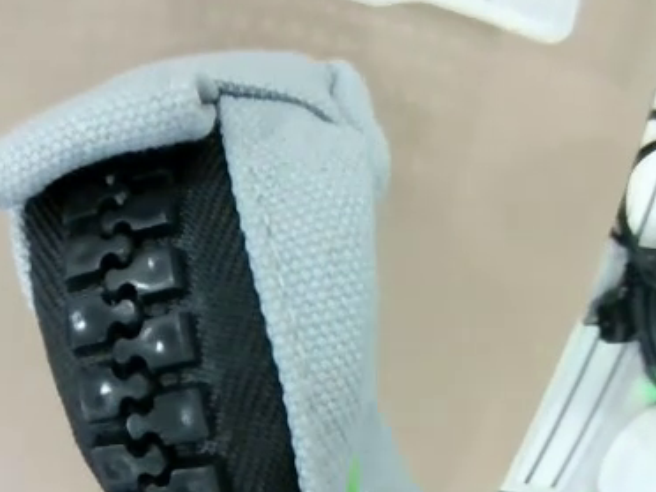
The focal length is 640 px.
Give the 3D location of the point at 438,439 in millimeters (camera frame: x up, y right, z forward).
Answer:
(-111, 66, 359)

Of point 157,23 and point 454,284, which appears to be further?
point 454,284

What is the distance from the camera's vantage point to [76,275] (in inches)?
2.43

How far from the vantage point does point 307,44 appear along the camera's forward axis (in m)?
0.287

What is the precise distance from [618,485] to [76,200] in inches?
22.65

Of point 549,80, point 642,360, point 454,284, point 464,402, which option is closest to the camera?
point 549,80

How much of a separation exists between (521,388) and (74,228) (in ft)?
1.082

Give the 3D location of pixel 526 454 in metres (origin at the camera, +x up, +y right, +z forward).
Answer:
(-0.182, 0.183, 0.539)

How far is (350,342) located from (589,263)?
11.45 inches

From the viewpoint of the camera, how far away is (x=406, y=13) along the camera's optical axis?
0.285m

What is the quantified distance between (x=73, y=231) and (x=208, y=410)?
0.078 ft

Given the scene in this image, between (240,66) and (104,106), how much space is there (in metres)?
0.020

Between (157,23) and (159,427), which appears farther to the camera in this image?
(157,23)

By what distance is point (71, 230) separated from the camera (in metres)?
0.064

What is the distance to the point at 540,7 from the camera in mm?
224

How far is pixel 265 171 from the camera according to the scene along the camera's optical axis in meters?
0.072

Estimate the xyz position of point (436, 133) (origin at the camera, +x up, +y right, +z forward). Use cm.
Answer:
(5.5, 5.3, 30.4)

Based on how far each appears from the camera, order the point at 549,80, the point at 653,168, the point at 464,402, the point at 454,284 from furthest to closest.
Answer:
the point at 653,168
the point at 464,402
the point at 454,284
the point at 549,80

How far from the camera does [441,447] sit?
36.1cm

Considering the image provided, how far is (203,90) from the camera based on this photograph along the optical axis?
71mm

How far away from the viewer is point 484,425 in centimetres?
35.8

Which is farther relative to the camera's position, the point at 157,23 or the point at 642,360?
the point at 642,360
